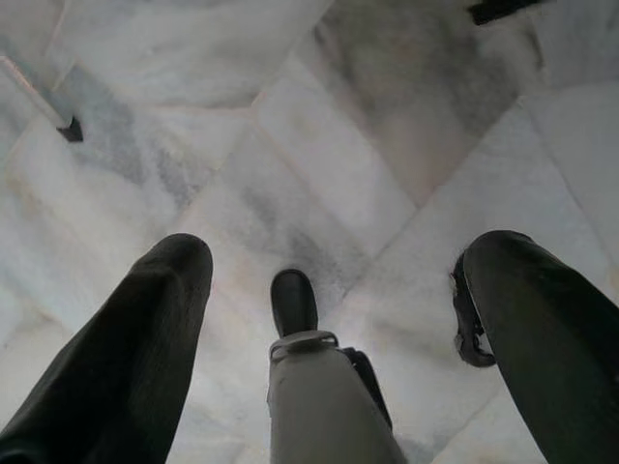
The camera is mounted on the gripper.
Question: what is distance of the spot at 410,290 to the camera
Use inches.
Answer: 24.8 inches

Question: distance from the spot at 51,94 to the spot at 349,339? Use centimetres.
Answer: 56.4 centimetres

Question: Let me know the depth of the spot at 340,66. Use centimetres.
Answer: 58.9 centimetres

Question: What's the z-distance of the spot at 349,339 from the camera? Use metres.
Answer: 0.640 metres

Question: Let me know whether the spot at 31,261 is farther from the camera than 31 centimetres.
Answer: yes

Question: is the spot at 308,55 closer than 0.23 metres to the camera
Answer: no

